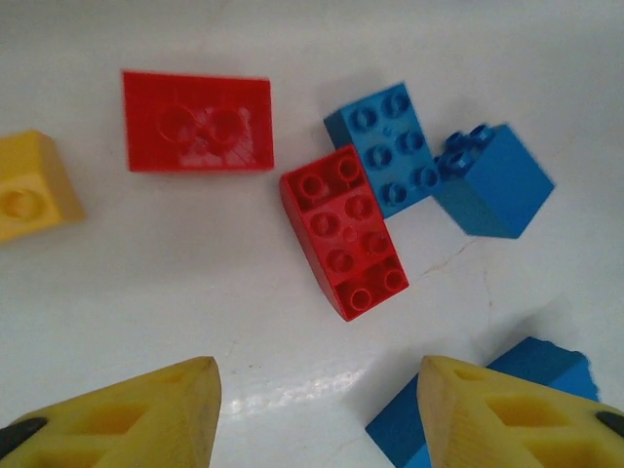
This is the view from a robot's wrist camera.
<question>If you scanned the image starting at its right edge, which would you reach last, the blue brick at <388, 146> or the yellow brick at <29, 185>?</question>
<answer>The yellow brick</answer>
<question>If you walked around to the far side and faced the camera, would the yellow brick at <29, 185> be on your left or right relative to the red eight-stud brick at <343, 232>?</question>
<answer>Right</answer>
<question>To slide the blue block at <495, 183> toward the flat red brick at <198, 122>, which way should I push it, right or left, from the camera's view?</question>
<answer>Left</answer>
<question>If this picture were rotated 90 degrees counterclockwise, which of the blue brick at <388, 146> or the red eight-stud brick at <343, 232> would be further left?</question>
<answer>The blue brick</answer>
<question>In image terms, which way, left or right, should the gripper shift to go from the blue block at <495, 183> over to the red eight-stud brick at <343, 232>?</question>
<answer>Left</answer>
